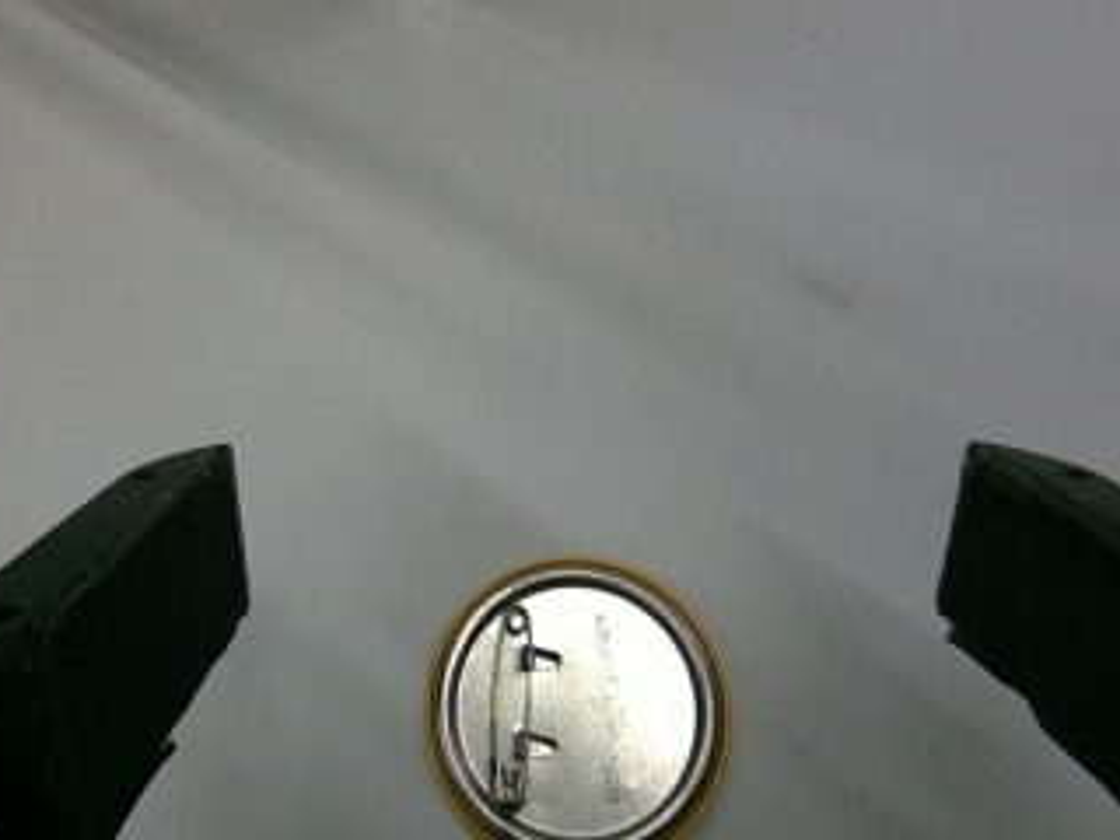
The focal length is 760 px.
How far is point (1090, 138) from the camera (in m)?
0.159
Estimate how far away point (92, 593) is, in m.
0.061
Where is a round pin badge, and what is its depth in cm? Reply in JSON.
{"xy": [579, 698], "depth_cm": 11.2}
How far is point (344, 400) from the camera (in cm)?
13.9
